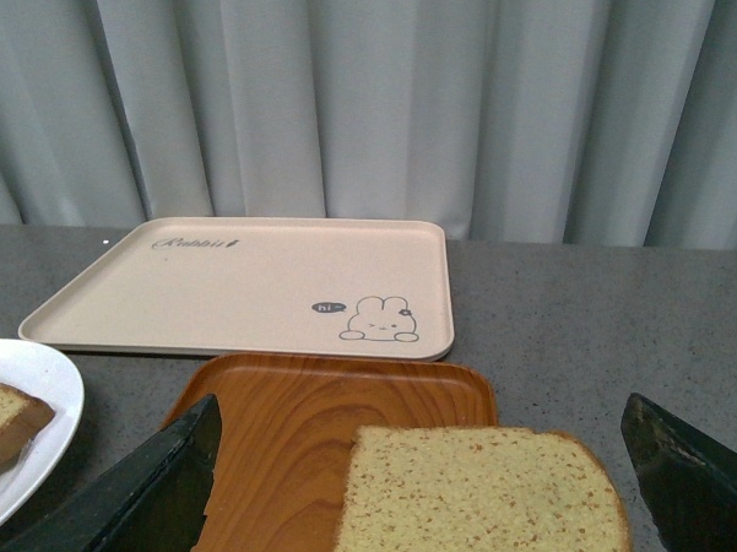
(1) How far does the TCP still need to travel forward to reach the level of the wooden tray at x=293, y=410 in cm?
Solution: 18.9
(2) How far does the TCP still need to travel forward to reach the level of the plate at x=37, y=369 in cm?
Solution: 20.3
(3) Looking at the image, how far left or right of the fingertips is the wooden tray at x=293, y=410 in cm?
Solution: left by 6.6
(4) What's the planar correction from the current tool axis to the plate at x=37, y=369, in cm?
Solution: left by 25.4 and down by 15.4
